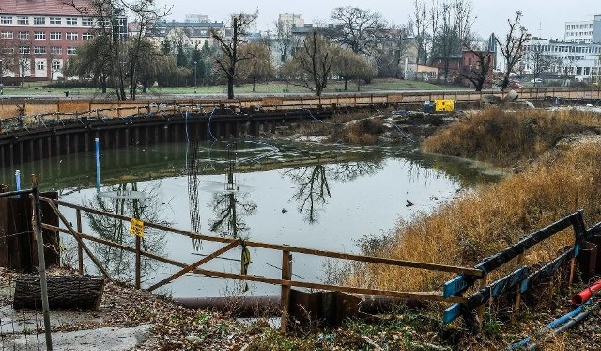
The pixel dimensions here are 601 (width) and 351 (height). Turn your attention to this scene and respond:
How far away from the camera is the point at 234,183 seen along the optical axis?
2925 centimetres

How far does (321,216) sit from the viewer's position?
23.0 metres

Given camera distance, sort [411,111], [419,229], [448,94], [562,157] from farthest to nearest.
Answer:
1. [448,94]
2. [411,111]
3. [562,157]
4. [419,229]

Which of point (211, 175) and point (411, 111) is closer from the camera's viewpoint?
point (211, 175)

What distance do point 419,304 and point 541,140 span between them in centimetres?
2910

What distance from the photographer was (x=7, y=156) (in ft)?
102

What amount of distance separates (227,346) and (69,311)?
2.60 m

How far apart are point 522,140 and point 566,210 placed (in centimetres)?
2076

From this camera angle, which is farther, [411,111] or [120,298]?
[411,111]

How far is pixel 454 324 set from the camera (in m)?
9.13

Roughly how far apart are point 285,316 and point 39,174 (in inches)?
944

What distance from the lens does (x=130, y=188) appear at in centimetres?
2806

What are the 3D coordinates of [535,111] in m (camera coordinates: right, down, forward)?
(13.79, -3.74, 42.16)

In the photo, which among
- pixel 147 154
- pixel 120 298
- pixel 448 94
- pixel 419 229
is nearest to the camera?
pixel 120 298

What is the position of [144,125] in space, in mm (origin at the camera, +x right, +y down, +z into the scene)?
(-8981, -2859, 41312)

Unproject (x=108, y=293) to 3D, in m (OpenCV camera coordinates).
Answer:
(-2.95, 1.80, 11.05)

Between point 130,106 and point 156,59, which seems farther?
point 156,59

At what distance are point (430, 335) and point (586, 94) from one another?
212 feet

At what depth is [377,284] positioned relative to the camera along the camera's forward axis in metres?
13.1

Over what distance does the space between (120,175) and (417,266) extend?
24734 mm

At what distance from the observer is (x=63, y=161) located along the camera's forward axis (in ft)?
114

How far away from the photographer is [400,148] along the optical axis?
43.8m

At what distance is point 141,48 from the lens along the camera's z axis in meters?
53.9
